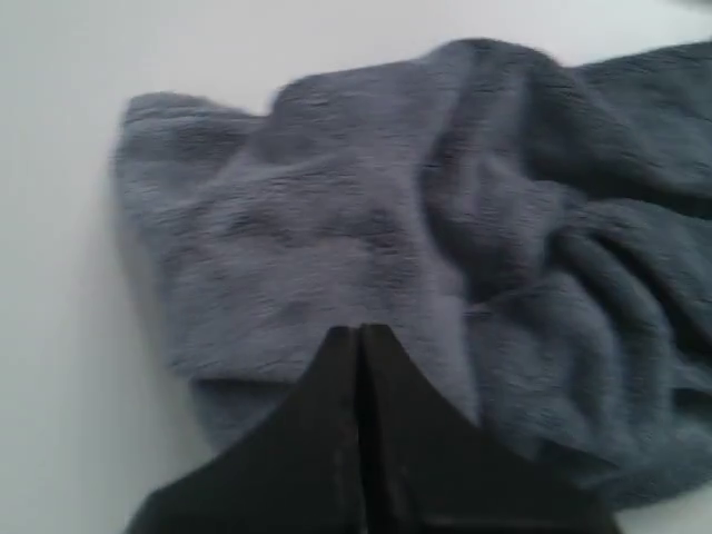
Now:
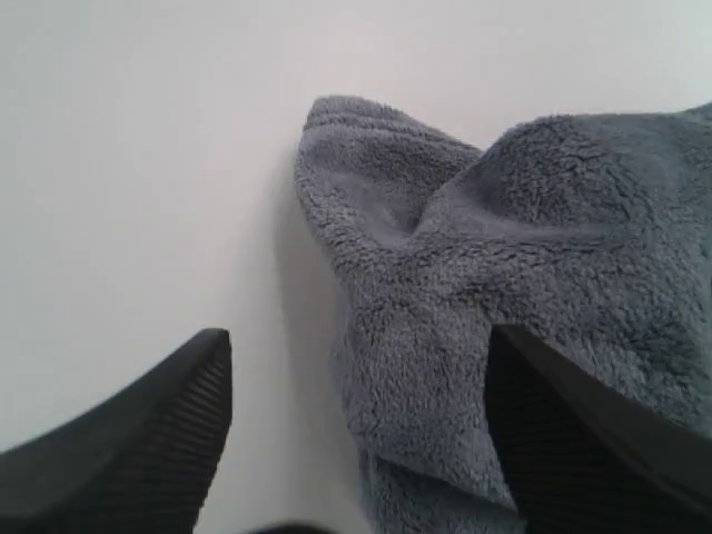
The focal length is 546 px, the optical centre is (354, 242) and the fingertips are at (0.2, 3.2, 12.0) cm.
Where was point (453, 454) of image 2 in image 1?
[241, 355]
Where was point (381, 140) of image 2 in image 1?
[188, 126]
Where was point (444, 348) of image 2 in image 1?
[224, 275]
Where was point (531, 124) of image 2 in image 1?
[284, 85]
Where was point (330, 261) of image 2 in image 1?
[136, 232]
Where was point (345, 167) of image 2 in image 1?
[157, 155]
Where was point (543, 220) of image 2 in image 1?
[298, 159]
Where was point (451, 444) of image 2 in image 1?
[238, 347]
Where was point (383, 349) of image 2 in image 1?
[176, 291]
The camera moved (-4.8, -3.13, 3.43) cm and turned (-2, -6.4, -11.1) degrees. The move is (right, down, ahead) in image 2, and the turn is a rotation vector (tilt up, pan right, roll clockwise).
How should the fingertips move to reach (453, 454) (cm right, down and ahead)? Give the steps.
In image 1: (241, 355)
Lens distortion: small
Without the rotation = (241, 355) rotated by (2, 6.4, 11.1) degrees = (286, 316)
Parallax in x = 286 − 453 = -167 px
Pixels from centre = 286 − 354 = -68 px
Depth = (focal length × move right − pixels from centre × move ahead) / parallax = (546 × (-4.8) − (-68) × 3.43) / (-167) = (-2620.8 − (-233.24)) / (-167) = -2387.56 / (-167) = 14.3 cm
Right of the camera = (x − centre x) × depth / focal length = (453 − 354) × 14.3 / 546 = 2.6 cm
Down from the camera = (y − centre y) × depth / focal length = (454 − 242) × 14.3 / 546 = 5.6 cm
Offset = (right, down, depth) − fingertips = (2.6, 5.6, 14.3) − (0.2, 3.2, 12.0) = (2.4, 2.4, 2.3) cm
Between the fingers? no
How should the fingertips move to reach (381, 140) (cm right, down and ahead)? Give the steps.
In image 1: (188, 126)
Lens distortion: small
Without the rotation = (188, 126) rotated by (2, 6.4, 11.1) degrees = (278, 86)
Parallax in x = 278 − 381 = -103 px
Pixels from centre = 278 − 354 = -76 px
Depth = (focal length × move right − pixels from centre × move ahead) / parallax = (546 × (-4.8) − (-76) × 3.43) / (-103) = (-2620.8 − (-260.68)) / (-103) = -2360.12 / (-103) = 22.9 cm
Right of the camera = (x − centre x) × depth / focal length = (381 − 354) × 22.9 / 546 = 1.1 cm
Down from the camera = (y − centre y) × depth / focal length = (140 − 242) × 22.9 / 546 = -4.3 cm
Offset = (right, down, depth) − fingertips = (1.1, -4.3, 22.9) − (0.2, 3.2, 12.0) = (0.9, -7.5, 10.9) cm
Between the fingers? no
